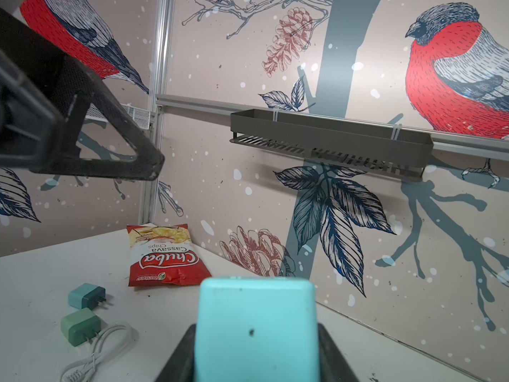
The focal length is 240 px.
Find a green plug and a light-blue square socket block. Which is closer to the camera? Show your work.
Green plug: pixel (80, 325), depth ≈ 37.7 cm
Light-blue square socket block: pixel (256, 357), depth ≈ 7.4 cm
Depths: 7.4 < 37.7
Closer: light-blue square socket block
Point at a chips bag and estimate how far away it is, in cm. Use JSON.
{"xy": [166, 262], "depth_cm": 57.5}
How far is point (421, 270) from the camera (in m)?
0.540
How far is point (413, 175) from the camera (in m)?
0.413
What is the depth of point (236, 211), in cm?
75.9
